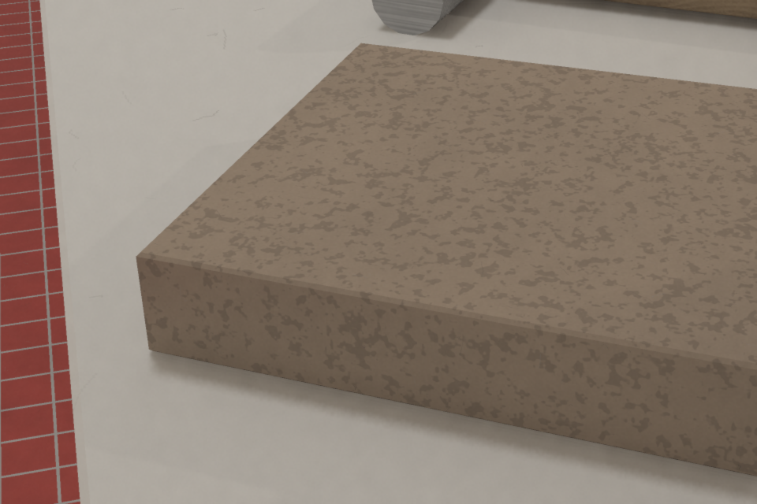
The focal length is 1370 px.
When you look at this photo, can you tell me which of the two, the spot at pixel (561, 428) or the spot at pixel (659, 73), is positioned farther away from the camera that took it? The spot at pixel (659, 73)
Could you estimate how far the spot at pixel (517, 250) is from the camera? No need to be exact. 29 centimeters
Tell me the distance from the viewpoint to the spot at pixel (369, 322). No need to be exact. 28 centimeters
